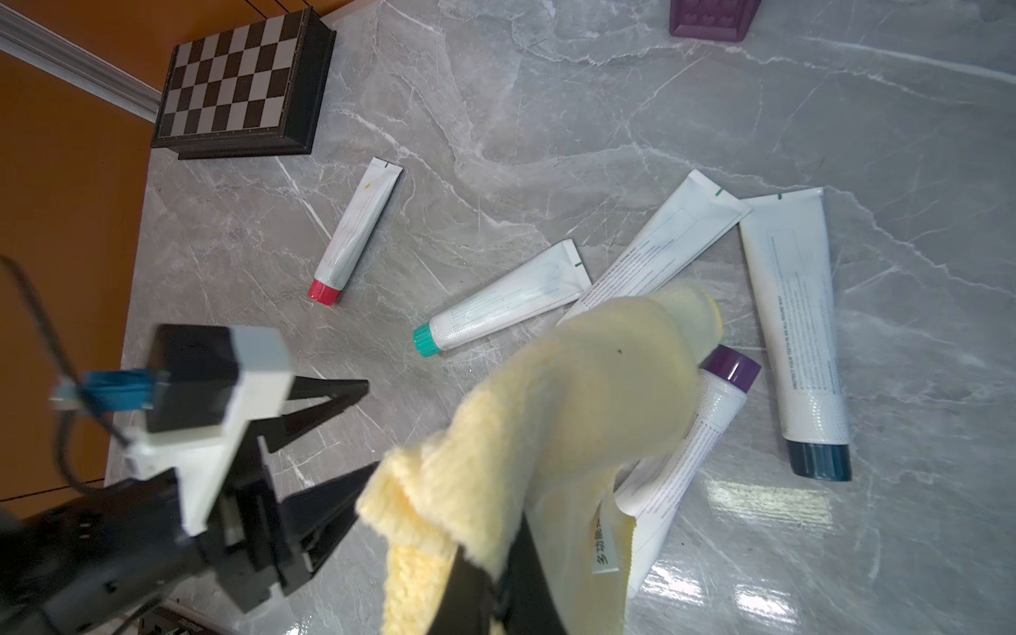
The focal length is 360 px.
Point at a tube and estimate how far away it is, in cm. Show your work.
Location: (548, 281)
Edges: (423, 356), (582, 262)
Size in pixels = sqrt((582 - 423)^2 + (356 - 262)^2) = 185 px
Actual size: about 15.9 cm
Distance = focal length * actual size / size in pixels = 360 * 15.9 / 185 = 30.9 cm
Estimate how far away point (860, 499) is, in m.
0.213
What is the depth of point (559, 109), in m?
0.325
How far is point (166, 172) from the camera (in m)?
0.603
